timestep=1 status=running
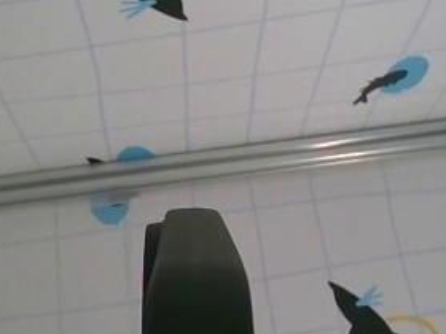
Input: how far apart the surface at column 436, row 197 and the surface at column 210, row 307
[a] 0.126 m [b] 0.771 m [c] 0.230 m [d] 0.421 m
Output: b
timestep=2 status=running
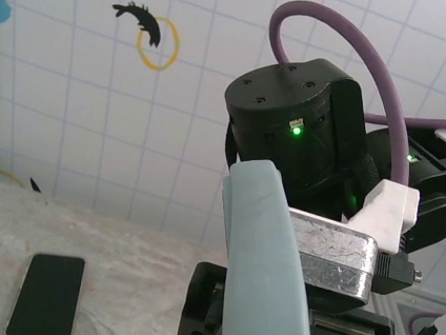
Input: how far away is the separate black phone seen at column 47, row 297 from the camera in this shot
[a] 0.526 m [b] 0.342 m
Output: a
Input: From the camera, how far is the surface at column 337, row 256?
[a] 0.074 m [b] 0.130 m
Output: b
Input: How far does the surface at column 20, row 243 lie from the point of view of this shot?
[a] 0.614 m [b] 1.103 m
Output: a
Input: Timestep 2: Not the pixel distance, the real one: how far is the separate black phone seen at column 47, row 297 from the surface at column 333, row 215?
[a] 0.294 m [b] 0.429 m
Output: b
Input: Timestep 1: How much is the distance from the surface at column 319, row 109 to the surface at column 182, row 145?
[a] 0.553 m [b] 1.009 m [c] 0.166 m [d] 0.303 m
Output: c
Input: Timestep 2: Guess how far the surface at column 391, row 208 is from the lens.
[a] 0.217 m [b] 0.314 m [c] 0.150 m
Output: c
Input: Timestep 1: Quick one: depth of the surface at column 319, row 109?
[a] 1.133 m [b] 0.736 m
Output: b
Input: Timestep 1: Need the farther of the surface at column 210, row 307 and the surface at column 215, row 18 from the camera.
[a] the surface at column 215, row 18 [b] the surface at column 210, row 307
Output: a
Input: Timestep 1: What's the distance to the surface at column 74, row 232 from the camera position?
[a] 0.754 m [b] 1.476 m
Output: a
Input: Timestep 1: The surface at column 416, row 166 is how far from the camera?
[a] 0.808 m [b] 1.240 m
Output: a
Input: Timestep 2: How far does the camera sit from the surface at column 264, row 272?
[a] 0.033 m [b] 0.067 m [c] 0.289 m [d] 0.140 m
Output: b
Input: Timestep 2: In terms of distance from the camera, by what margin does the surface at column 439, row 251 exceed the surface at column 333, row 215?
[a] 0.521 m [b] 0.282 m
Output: a
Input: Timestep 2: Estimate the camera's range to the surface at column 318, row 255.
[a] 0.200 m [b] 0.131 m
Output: b
